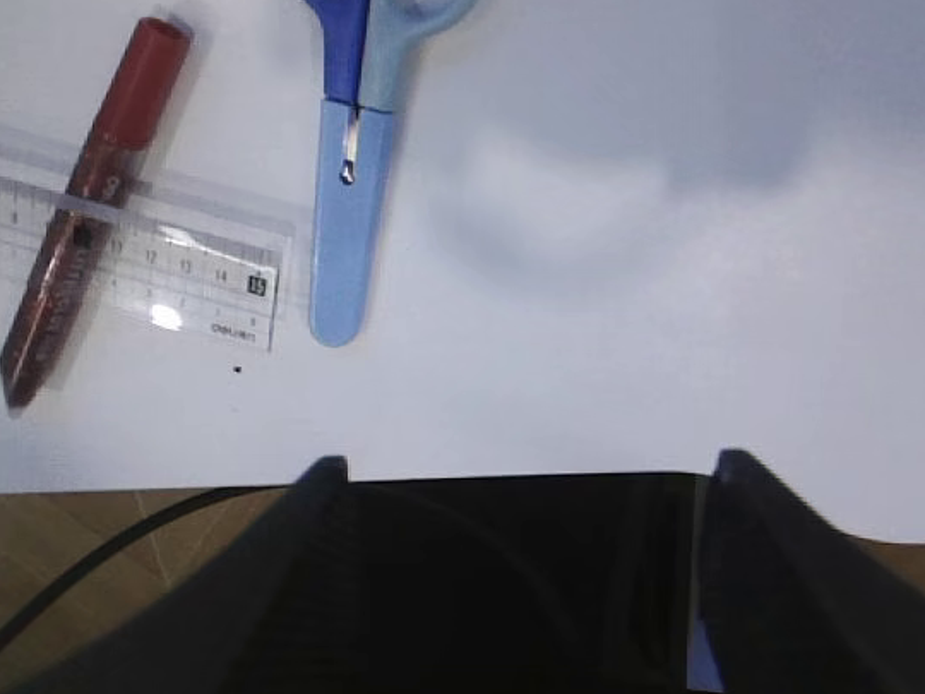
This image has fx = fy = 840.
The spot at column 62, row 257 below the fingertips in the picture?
Nope.
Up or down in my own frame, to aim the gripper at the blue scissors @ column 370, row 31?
up
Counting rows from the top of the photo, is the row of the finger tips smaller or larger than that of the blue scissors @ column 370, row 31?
Larger.
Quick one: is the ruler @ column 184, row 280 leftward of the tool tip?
Yep.
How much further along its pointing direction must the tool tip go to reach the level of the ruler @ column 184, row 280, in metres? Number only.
0.117
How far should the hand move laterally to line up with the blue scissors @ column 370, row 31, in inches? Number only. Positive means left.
+1.4
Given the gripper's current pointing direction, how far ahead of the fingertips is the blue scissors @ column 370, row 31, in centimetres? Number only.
11.2
